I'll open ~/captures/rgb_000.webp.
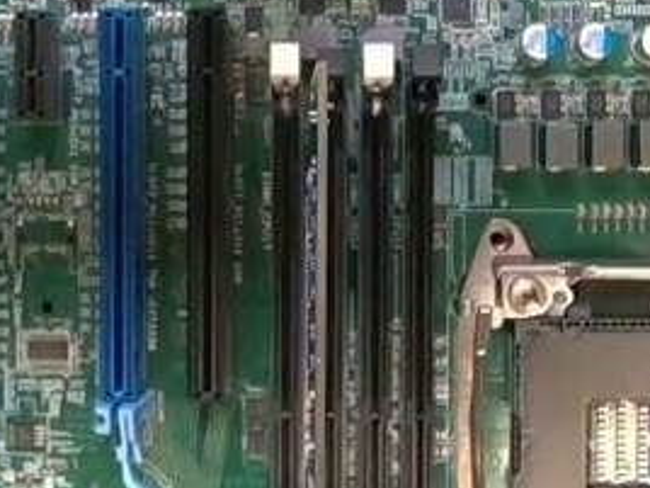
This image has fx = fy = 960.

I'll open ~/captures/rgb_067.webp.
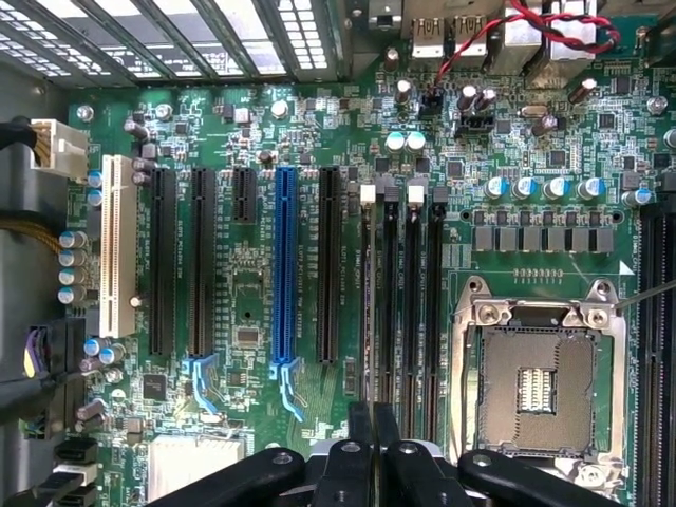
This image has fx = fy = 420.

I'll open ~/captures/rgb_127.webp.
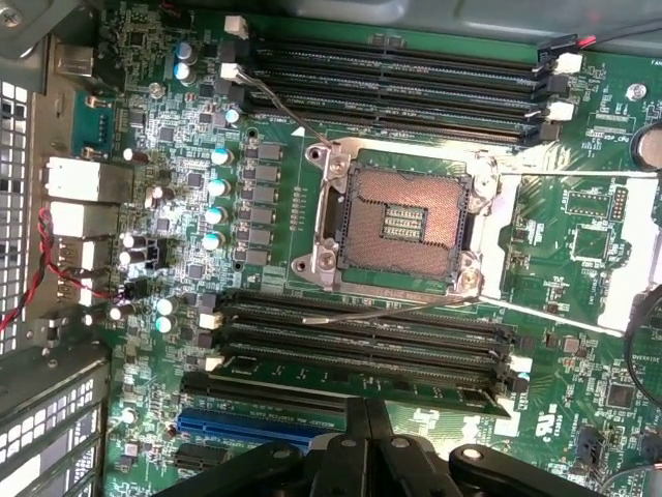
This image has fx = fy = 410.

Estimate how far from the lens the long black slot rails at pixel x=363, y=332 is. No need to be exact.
207 mm
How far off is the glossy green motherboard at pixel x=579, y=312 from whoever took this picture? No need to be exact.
202 mm
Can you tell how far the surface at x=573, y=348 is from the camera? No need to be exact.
202 mm
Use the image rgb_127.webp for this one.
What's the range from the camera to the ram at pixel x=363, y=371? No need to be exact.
208 mm
